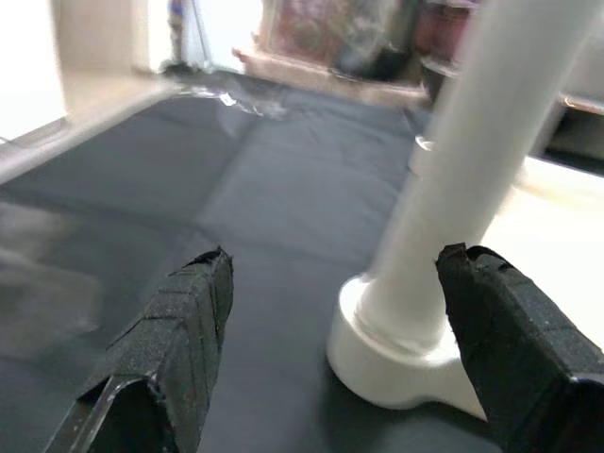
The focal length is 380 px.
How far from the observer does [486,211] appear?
5.08 inches

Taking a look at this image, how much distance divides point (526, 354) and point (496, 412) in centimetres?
1.5

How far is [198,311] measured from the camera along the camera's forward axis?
3.01 inches

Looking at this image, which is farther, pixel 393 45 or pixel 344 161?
pixel 393 45

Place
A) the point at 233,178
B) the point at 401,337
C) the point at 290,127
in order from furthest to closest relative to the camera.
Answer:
the point at 290,127
the point at 233,178
the point at 401,337

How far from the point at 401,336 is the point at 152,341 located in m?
0.117

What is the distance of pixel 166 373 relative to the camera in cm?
6.2

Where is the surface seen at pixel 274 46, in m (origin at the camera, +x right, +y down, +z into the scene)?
(-0.075, -0.465, 1.009)

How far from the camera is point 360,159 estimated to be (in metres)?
0.464

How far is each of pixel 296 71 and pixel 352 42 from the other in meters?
0.160

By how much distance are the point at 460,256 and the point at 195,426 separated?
0.226 feet

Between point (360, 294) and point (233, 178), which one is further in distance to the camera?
point (233, 178)

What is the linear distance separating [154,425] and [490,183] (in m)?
0.115

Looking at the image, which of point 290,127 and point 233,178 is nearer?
point 233,178

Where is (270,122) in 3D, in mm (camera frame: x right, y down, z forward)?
(-43, -136, 520)

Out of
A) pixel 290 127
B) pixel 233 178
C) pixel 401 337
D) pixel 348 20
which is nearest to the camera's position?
pixel 401 337

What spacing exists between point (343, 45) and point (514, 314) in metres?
1.037

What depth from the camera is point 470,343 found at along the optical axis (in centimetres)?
8.5

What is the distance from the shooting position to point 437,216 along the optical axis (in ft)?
0.438

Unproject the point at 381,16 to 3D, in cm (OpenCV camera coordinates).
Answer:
(20.1, -52.2, 96.6)

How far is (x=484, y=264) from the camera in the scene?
8.4 centimetres

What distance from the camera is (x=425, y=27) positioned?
971mm

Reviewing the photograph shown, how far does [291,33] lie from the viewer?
38.78 inches
